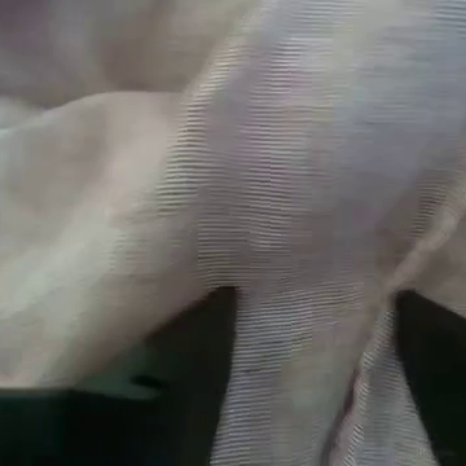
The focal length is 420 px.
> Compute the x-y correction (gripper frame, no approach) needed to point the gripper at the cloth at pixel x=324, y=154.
right by 0.002m, up by 0.038m
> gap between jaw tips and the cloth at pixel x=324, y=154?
0.039m
